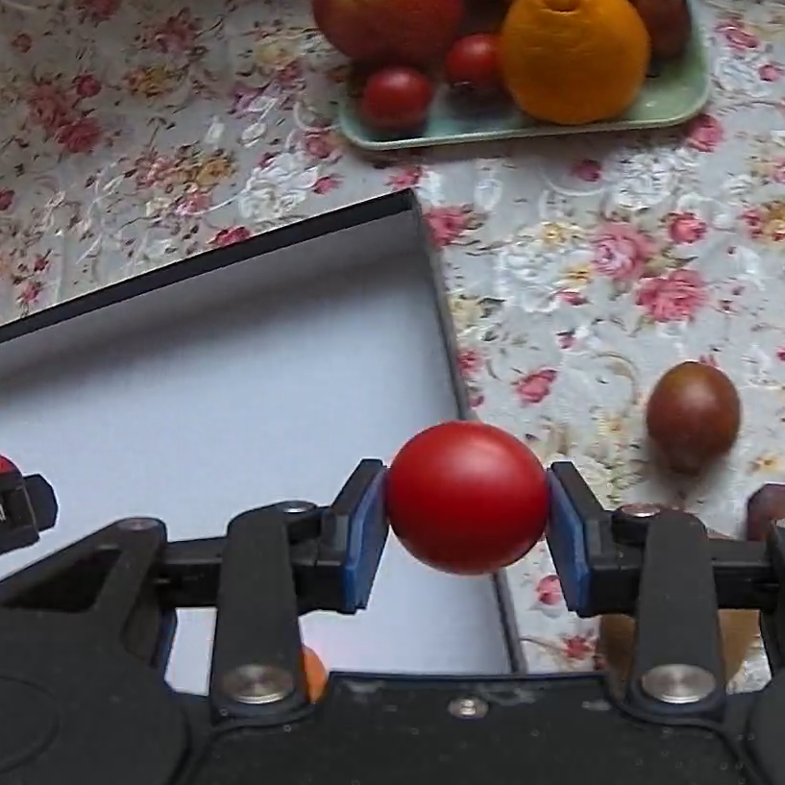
**In a horizontally flipped copy of this photo, which side would the red tomato near (465, 494) be on compared with the dark fruit near (695, 403), left or right?**
right

**If we want the red tomato near (465, 494) and the dark fruit near (695, 403) less likely to touch, which way should the dark fruit near (695, 403) be nudged sideways in the picture, right or left?**
right

**Is `depth(the red tomato near (465, 494)) - depth(the dark fruit near (695, 403))` positive or negative?**
negative

**To make the dark fruit near (695, 403) as far from the camera as the red tomato near (465, 494), which way would the dark fruit near (695, 403) need to move, away from the camera or toward the camera?**
toward the camera

